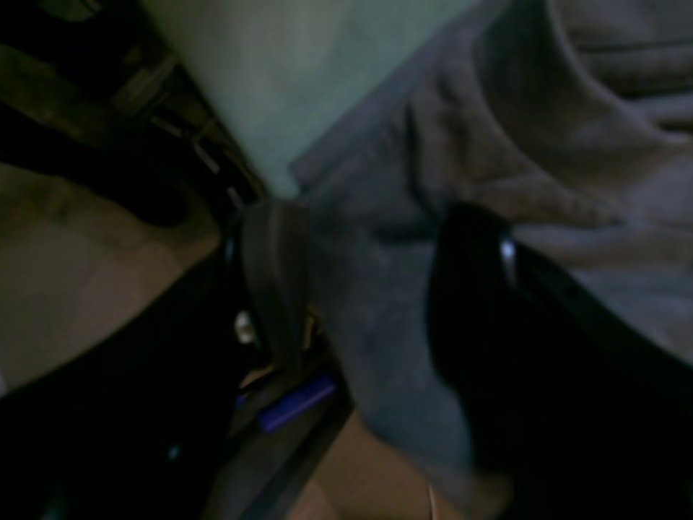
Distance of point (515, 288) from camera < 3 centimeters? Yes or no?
no
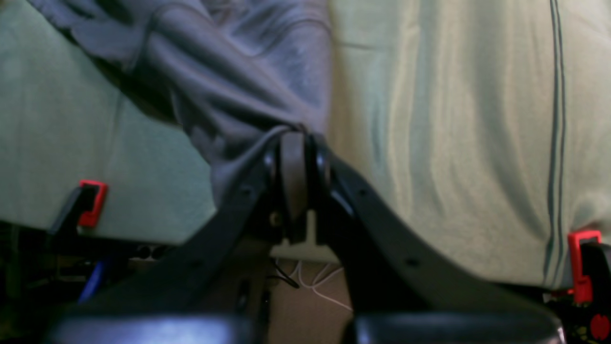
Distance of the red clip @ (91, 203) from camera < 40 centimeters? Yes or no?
yes
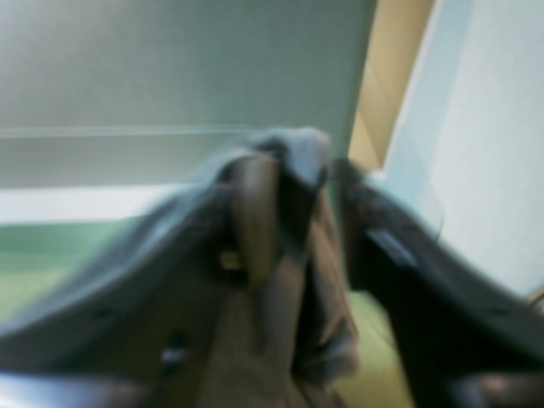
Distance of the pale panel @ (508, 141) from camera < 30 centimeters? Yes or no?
yes
